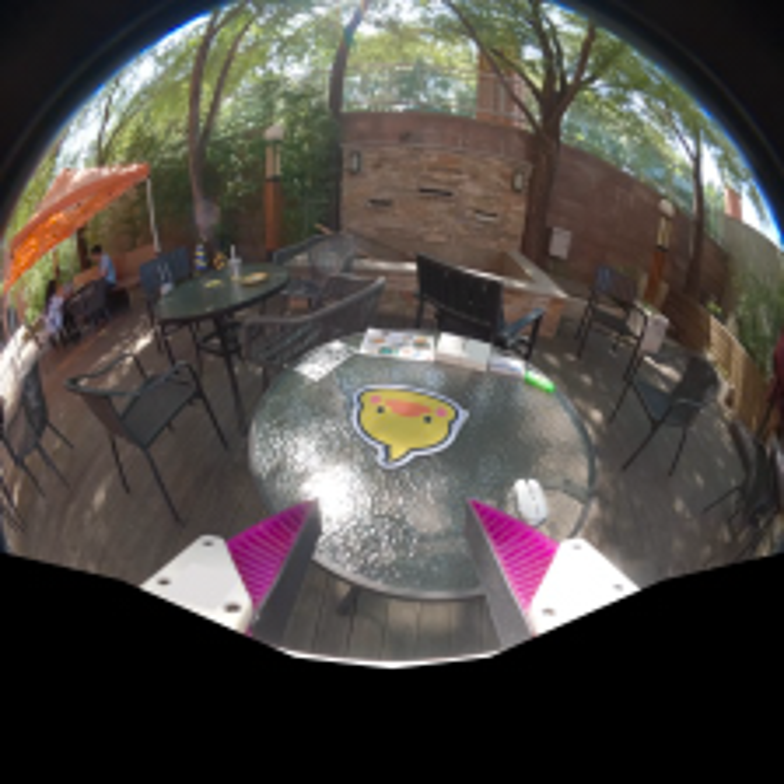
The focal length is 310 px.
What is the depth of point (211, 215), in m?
3.301
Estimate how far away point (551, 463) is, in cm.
57.2
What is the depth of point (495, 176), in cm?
322.4
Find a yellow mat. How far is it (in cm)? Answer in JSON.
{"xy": [407, 425], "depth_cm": 64.0}
